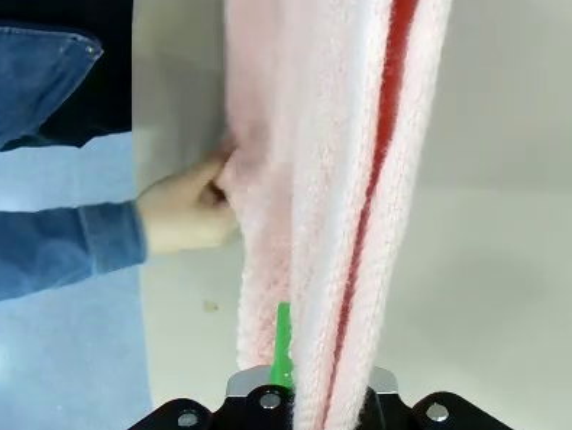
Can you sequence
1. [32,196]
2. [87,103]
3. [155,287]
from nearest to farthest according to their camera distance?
[87,103] < [155,287] < [32,196]

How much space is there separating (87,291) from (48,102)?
1.515 m

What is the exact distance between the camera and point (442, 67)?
0.475 meters

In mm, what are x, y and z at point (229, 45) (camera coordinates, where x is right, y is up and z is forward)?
(-59, 174, 520)

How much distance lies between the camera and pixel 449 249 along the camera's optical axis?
52.3 cm

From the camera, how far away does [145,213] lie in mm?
510

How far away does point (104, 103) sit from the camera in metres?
0.599

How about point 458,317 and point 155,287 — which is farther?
point 155,287

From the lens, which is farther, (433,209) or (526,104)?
(433,209)

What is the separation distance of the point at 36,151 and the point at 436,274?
167.6cm

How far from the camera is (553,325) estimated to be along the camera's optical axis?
50.8cm

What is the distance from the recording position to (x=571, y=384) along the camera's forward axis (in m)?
0.518

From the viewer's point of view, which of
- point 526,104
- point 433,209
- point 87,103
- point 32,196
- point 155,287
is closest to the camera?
point 526,104

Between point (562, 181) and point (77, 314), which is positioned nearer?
point (562, 181)

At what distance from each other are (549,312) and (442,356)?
13.0cm

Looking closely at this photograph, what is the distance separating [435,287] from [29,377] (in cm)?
223.0

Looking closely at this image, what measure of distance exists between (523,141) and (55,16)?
1.572 ft

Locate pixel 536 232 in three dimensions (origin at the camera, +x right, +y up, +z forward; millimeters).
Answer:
(252, -19, 489)

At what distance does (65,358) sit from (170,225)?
182.9 centimetres

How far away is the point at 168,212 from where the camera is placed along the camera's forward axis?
0.512 metres

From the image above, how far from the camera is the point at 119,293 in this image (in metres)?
1.825

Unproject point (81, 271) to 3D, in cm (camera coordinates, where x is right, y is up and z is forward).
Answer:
(-19.3, -5.4, 47.0)

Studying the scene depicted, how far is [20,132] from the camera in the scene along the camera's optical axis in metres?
0.511
